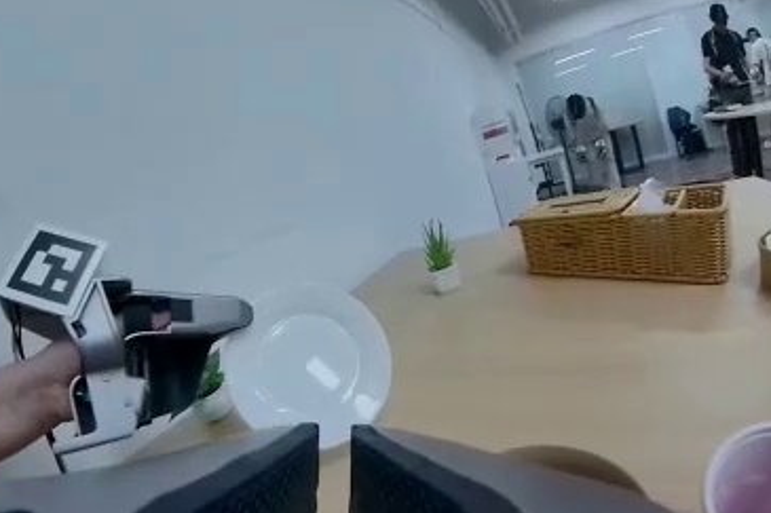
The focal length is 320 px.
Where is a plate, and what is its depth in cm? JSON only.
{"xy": [313, 357], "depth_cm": 28.6}
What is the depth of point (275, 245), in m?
0.723
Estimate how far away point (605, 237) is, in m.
0.357
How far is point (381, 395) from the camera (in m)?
0.279
